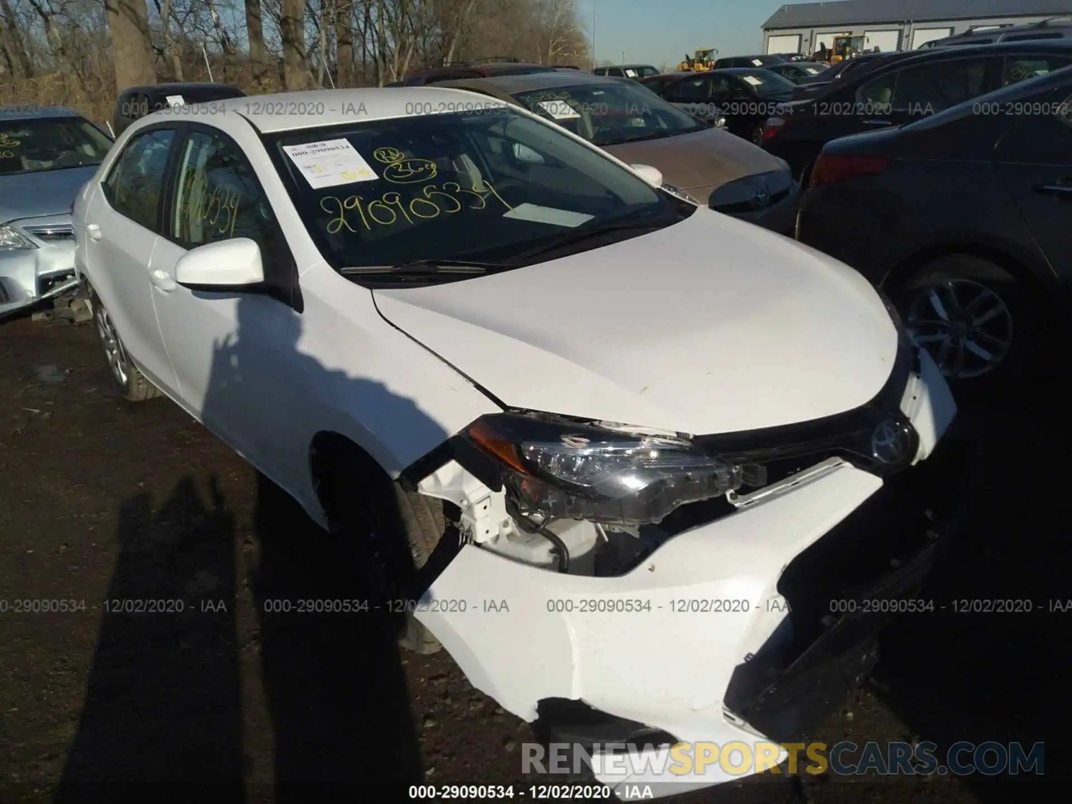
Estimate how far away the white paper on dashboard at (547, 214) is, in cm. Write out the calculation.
Edge pixels: (510, 209), (587, 221)
Actual size ≈ 28.7 cm
Size in pixels = √((587 − 510)² + (221 − 209)²) = 78 px
Focal length ≈ 840 px
Distance = focal length × actual size / size in pixels = 840 × 28.7 / 78 = 309.1 cm
